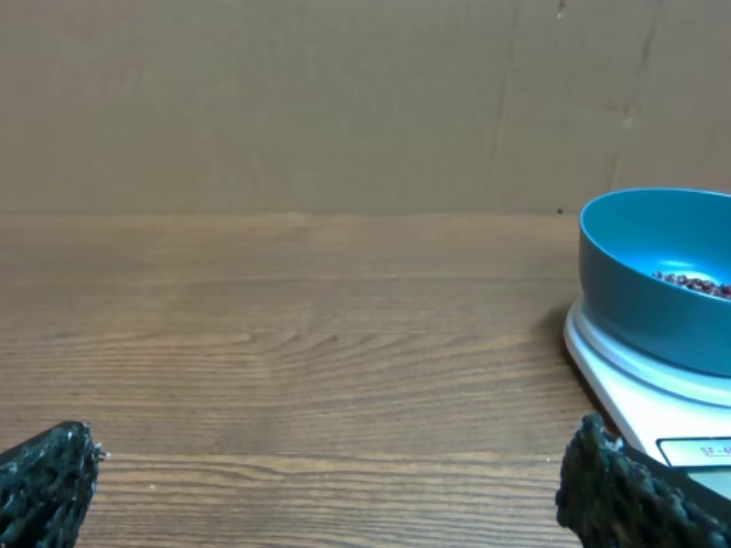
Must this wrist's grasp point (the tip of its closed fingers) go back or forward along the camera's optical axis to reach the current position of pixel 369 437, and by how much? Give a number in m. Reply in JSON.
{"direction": "forward", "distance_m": 0.222}

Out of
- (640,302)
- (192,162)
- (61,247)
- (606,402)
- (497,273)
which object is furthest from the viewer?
(192,162)

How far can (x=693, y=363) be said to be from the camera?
303 millimetres

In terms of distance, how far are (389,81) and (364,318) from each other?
0.284 metres

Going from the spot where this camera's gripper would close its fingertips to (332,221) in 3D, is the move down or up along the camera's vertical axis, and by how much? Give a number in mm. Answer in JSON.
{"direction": "up", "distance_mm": 98}

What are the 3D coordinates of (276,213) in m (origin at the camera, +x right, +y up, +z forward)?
(-0.114, 0.076, 0.624)

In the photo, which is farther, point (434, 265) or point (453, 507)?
point (434, 265)

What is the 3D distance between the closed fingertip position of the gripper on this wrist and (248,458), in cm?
22.9

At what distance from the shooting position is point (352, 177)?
0.609 metres

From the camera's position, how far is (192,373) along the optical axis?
1.193ft

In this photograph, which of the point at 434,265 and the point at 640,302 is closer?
the point at 640,302

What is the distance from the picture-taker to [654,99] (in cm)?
57.0

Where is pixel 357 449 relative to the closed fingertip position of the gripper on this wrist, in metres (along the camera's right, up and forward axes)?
(0.001, -0.076, 0.213)

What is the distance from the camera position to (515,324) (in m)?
0.425

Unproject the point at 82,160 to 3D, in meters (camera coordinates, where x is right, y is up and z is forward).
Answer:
(-0.349, 0.140, 0.588)

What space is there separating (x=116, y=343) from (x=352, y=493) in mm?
236

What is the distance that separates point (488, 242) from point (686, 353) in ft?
0.895

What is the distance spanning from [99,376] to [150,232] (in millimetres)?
256

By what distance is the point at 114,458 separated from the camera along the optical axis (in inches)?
11.65

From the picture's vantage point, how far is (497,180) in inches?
24.18

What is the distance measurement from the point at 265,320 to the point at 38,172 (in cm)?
40.2

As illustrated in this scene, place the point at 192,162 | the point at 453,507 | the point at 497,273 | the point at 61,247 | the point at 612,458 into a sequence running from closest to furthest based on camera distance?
the point at 612,458 → the point at 453,507 → the point at 497,273 → the point at 61,247 → the point at 192,162

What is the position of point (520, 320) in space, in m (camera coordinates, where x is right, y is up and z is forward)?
(0.131, -0.040, 0.429)

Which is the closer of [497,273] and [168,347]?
[168,347]

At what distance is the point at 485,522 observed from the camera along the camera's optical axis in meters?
0.268

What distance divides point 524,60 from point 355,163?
21.6 cm

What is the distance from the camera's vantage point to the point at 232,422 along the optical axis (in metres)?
0.325
